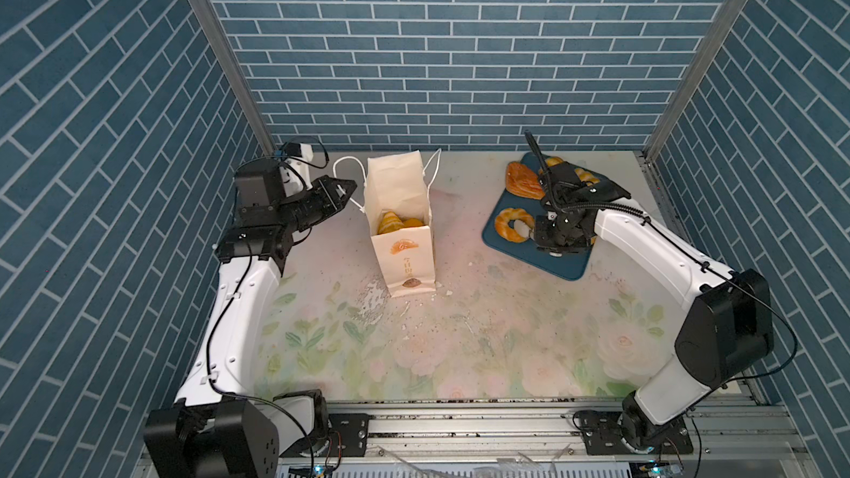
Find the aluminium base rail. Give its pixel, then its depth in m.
(378, 454), 0.735 m
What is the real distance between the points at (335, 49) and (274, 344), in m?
0.720
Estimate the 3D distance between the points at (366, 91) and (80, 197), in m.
0.671
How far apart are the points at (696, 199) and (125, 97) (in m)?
1.306
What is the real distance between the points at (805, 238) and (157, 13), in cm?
132.3
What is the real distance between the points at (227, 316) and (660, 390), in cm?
61.2
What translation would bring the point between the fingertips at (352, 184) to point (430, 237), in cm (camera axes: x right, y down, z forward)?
15.2, 10.2, -0.6
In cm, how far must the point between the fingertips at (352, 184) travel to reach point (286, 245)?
22.3
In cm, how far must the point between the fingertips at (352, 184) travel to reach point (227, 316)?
35.6
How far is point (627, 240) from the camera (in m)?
0.568
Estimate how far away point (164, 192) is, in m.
0.799
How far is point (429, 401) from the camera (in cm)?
82.2
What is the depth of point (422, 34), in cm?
98.0
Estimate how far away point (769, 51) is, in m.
0.821
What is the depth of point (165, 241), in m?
0.803
